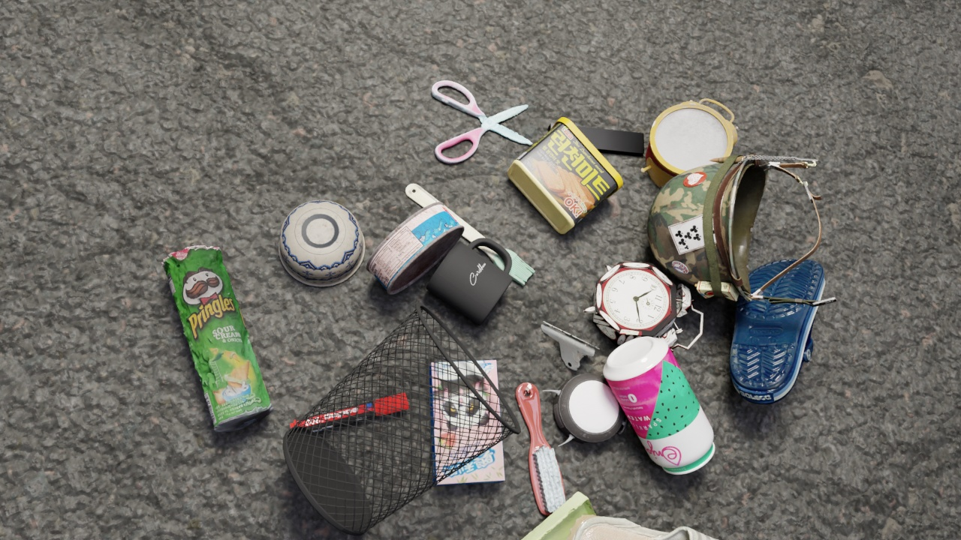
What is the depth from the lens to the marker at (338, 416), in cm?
86.0
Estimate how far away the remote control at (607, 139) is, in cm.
105.0
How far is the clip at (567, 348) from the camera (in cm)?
92.3
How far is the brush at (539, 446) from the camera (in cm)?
88.6
